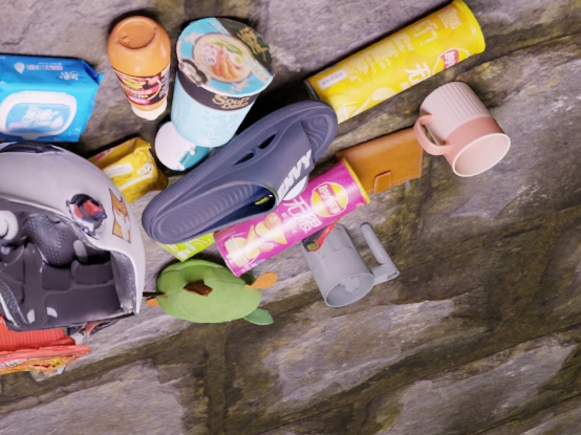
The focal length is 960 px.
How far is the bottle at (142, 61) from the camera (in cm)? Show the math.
Endpoints: (142, 14), (142, 118)
Actual size ≈ 11.4 cm
Size in pixels = 118 − 14 = 104 px
Distance = focal length × actual size / size in pixels = 960 × 11.4 / 104 = 105.2 cm
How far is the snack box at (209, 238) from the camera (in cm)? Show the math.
Endpoints: (162, 248), (270, 198)
Actual size ≈ 16.5 cm
Size in pixels = √((270 − 162)² + (248 − 198)²) = 119 px
Distance = focal length × actual size / size in pixels = 960 × 16.5 / 119 = 133.1 cm
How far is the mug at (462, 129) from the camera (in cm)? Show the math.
Endpoints: (429, 93), (488, 170)
Actual size ≈ 13.1 cm
Size in pixels = √((488 − 429)² + (170 − 93)²) = 97 px
Distance = focal length × actual size / size in pixels = 960 × 13.1 / 97 = 129.6 cm
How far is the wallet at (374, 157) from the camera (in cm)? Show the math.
Endpoints: (337, 156), (413, 128)
Actual size ≈ 11.7 cm
Size in pixels = √((413 − 337)² + (156 − 128)²) = 81 px
Distance = focal length × actual size / size in pixels = 960 × 11.7 / 81 = 138.7 cm
